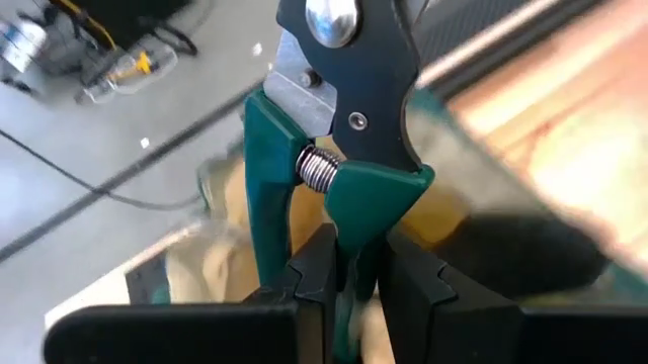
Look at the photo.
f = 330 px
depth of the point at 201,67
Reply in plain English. Maybe 1.72m.
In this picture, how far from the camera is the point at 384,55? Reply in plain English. Roughly 0.08m.
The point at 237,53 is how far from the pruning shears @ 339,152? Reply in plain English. Best guess: 1.79m.
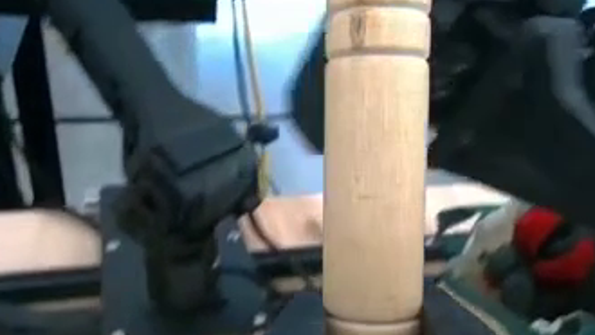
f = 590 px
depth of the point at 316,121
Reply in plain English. Maybe 0.17m.
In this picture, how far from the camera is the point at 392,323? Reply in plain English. Roughly 0.09m.
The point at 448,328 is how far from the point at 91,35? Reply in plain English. Best guess: 0.38m.
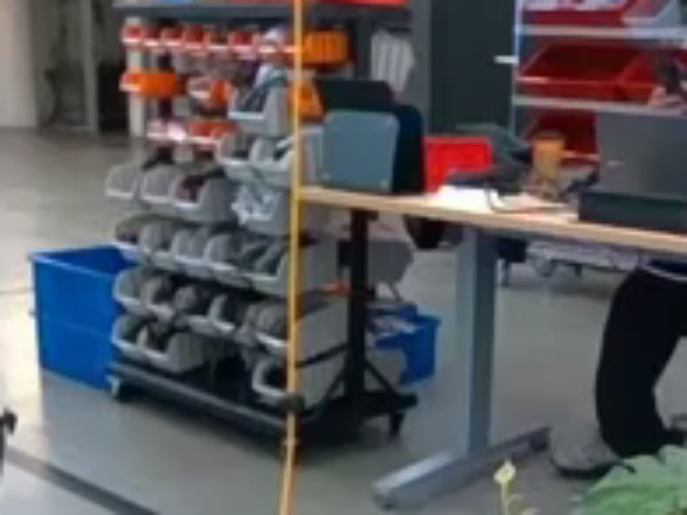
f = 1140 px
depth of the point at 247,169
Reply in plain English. Maybe 3.18m.
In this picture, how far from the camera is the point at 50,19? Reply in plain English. Roughly 6.01m.
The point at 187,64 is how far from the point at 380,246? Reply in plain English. Best guess: 0.80m.
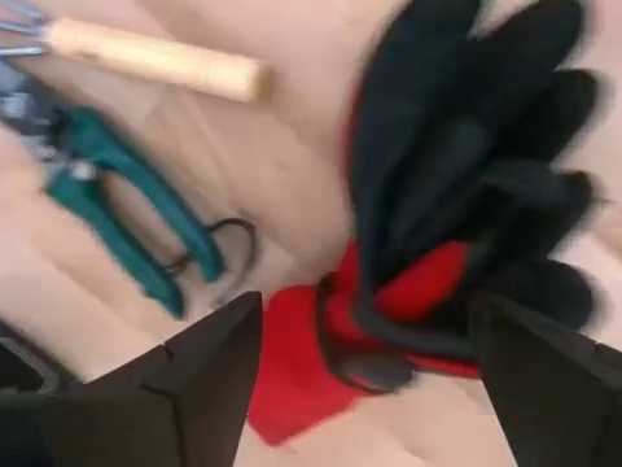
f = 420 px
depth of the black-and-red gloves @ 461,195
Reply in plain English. Maybe 0.13m.
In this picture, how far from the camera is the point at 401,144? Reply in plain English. Roughly 0.14m.
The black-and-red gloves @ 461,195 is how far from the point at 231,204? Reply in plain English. Best guess: 0.11m.
